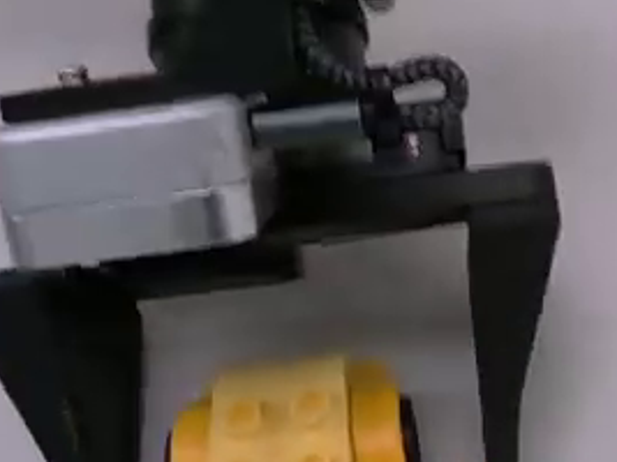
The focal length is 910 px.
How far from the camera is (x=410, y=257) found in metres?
0.285

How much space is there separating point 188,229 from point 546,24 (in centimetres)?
23.4

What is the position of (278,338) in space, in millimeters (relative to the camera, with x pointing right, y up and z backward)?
(-8, -32, -275)

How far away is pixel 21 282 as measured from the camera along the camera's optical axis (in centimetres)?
21.4

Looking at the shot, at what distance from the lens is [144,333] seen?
28.5 cm

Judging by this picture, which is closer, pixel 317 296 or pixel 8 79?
pixel 317 296

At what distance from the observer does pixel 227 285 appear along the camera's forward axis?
0.261m

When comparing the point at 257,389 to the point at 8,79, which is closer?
the point at 257,389

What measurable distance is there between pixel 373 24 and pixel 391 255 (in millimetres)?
119

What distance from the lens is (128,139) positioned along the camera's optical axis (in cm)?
15.2

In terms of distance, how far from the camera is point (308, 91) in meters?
0.167

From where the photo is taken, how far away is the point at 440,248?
0.286 m

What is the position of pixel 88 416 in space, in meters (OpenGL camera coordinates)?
(-0.052, -0.045, -0.228)

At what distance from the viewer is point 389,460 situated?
21.1 centimetres

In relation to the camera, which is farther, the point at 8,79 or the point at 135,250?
the point at 8,79

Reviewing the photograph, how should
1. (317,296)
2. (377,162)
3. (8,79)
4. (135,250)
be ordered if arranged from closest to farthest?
(135,250), (377,162), (317,296), (8,79)

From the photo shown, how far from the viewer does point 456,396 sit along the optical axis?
253 millimetres

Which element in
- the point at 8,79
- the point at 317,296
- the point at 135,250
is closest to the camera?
the point at 135,250

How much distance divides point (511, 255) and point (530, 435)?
0.220 feet

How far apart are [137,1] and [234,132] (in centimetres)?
26.2

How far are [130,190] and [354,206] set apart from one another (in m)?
0.062

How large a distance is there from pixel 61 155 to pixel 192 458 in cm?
9.1

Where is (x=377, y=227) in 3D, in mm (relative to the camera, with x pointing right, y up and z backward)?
(16, 1, -207)
